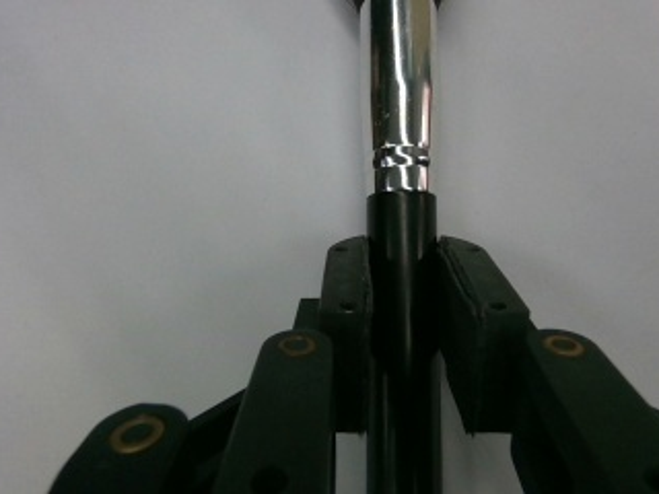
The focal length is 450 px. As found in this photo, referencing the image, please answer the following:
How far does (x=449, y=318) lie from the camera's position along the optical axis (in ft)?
0.255

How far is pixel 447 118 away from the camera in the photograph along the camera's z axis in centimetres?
11.9

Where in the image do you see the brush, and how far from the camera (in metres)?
[402,101], 0.086 metres

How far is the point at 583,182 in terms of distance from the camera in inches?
4.39

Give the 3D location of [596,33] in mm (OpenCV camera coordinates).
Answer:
(74, -60, 119)

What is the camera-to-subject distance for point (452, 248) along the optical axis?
0.278 ft

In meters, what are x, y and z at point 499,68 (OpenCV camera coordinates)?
(0.047, -0.049, 0.120)

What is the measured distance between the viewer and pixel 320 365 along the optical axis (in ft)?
0.203

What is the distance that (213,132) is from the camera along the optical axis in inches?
5.02

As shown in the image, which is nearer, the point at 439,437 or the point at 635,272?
the point at 439,437

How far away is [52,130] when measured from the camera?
0.134 m

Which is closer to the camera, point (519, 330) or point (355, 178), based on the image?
point (519, 330)

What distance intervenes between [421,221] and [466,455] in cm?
5.7

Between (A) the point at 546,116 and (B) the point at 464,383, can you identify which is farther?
(A) the point at 546,116

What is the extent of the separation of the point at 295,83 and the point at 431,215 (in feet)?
0.210

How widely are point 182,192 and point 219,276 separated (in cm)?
2.6

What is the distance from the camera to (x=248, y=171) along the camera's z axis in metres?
0.124

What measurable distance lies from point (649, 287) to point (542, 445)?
0.230 feet
